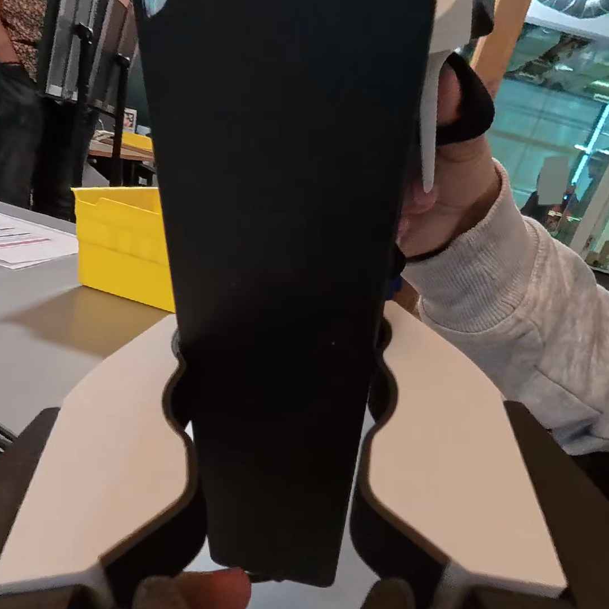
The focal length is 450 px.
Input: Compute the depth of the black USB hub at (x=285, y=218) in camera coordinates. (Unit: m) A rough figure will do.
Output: 0.09 meters
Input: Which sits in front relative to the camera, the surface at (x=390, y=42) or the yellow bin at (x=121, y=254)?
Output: the surface at (x=390, y=42)
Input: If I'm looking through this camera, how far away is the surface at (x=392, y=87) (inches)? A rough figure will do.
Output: 3 inches
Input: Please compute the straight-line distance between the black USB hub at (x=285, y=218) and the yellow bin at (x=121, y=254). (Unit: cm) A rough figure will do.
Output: 43 centimeters
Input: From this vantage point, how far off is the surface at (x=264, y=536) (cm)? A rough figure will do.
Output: 13 centimeters
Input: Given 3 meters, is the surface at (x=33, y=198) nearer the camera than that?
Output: yes
